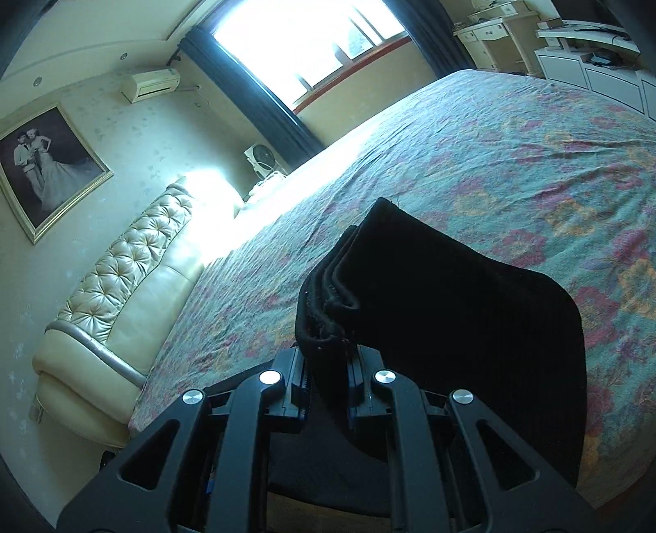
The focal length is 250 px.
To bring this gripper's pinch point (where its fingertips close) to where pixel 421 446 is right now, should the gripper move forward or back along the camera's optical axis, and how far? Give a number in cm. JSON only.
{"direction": "back", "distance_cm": 8.1}

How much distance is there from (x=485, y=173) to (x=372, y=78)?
2.944 meters

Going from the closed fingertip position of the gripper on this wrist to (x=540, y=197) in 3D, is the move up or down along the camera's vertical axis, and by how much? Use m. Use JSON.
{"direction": "up", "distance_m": 0.145}

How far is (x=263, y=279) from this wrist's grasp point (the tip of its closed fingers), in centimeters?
66.1

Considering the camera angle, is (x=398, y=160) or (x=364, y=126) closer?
(x=398, y=160)

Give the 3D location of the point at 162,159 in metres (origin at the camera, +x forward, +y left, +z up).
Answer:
(1.832, 1.549, 0.991)

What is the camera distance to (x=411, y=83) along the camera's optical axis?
2.396m

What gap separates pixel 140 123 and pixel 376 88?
2.717m

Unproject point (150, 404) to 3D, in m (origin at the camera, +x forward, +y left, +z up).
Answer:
(0.696, 0.700, -0.545)

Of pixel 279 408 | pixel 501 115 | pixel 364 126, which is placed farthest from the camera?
pixel 364 126

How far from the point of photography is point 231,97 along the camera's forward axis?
98.86 inches

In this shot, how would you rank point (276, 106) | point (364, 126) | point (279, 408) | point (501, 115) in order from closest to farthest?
point (279, 408)
point (501, 115)
point (364, 126)
point (276, 106)

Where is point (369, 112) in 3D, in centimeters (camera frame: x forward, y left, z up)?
(273.0, -51.5, 192.1)

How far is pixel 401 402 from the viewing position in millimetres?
65

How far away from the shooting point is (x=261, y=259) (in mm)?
891

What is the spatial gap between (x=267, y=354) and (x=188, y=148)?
2.546m

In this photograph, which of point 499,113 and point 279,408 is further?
point 499,113

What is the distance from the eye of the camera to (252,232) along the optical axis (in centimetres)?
125.3

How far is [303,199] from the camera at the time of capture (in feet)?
3.450

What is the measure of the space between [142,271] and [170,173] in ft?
3.962

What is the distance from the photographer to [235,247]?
4.267 ft

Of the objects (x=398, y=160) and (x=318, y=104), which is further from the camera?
(x=318, y=104)

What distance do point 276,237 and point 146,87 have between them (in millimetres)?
2631

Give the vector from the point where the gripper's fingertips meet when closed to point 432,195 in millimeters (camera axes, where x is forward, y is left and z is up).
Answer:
(358, -219, 184)

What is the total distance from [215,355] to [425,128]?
3.324 ft

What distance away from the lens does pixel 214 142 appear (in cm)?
250.2

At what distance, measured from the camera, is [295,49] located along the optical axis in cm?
232.6
